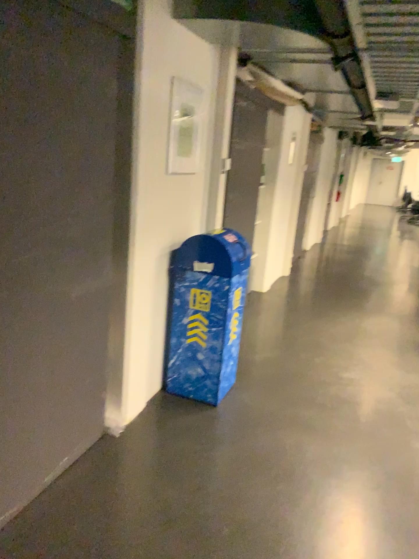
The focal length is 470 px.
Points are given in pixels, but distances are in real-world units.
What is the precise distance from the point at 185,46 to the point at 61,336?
1.78 m

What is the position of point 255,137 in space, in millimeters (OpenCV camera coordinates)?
(438, -1273, 4367)

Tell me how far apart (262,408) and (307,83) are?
2.38 metres

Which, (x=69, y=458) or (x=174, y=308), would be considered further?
(x=174, y=308)

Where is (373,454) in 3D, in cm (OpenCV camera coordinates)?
(92, 102, 262)

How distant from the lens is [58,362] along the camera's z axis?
2.09m

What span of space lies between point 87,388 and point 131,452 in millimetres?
410

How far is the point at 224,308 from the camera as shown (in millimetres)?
2846

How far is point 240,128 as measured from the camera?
13.3 feet

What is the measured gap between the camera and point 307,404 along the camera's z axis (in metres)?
3.10

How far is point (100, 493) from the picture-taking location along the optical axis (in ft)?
6.97

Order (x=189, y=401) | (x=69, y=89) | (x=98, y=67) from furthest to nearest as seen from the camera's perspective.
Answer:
(x=189, y=401)
(x=98, y=67)
(x=69, y=89)

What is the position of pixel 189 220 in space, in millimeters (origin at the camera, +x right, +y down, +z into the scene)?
(-128, -360, 3174)

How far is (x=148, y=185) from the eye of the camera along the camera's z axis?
255 cm

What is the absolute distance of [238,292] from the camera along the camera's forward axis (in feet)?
10.00

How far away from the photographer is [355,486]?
2.33 m

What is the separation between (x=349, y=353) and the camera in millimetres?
4023

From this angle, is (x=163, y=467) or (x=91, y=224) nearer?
(x=91, y=224)

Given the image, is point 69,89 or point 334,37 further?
point 334,37

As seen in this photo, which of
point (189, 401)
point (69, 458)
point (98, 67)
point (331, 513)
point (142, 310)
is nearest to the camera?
point (98, 67)

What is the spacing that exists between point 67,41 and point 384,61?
1631 millimetres

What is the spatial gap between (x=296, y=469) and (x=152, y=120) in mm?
1977

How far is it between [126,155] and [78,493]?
5.32ft
